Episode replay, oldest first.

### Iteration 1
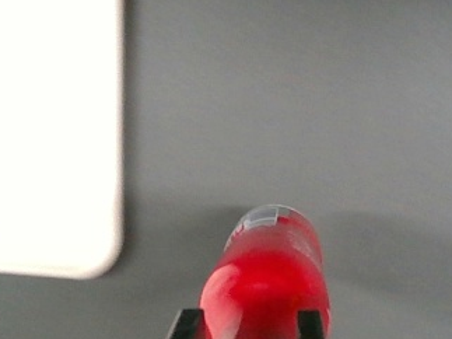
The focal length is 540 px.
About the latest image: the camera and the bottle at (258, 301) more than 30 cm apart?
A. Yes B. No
B

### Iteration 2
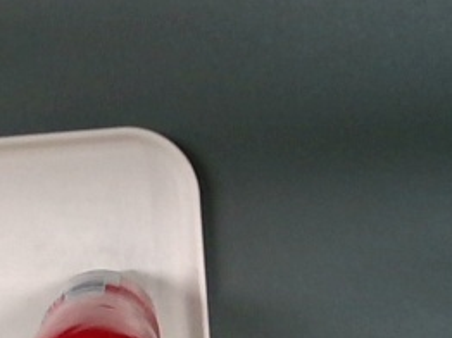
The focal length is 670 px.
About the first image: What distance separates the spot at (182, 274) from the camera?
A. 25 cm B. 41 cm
B
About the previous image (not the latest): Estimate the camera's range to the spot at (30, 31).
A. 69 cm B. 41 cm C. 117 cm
B
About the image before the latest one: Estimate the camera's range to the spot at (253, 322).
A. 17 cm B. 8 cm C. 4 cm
A
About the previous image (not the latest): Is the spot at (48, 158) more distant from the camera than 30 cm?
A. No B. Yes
B
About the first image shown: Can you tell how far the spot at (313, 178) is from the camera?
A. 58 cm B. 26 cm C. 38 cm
C
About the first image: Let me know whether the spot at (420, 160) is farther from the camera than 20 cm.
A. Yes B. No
A
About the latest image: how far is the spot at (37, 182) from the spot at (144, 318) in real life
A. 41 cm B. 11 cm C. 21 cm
B
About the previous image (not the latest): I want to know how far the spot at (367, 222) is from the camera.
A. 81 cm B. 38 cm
B
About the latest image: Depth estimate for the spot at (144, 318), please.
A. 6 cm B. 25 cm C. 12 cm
B
